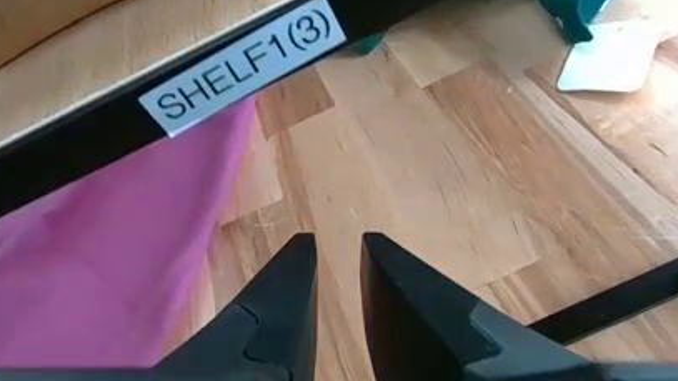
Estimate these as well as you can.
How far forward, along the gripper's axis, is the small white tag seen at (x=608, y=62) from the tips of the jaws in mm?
148 mm
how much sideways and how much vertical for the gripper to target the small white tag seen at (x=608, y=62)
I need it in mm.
Right: 133 mm and up: 12 mm
